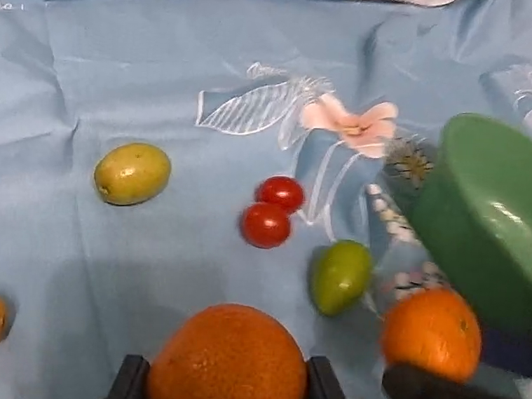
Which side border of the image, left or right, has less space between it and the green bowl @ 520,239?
right
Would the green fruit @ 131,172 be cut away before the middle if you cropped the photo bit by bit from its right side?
no
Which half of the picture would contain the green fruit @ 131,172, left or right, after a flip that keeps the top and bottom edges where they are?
right
